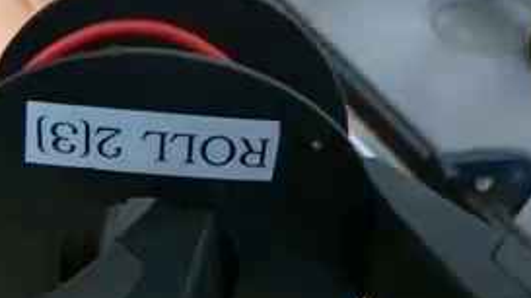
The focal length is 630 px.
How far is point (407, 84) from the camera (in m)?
2.197
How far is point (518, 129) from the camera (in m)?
2.190
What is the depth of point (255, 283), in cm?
9.6
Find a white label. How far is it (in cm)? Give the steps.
Pixel: (104, 139)
Edges: (26, 132), (277, 153)
Size in the image = √((277 − 26)² + (153 − 132)²) = 252 px
Actual size ≈ 3.5 cm
Distance from the camera = focal length × actual size / size in the image = 630 × 3.5 / 252 = 8.8 cm
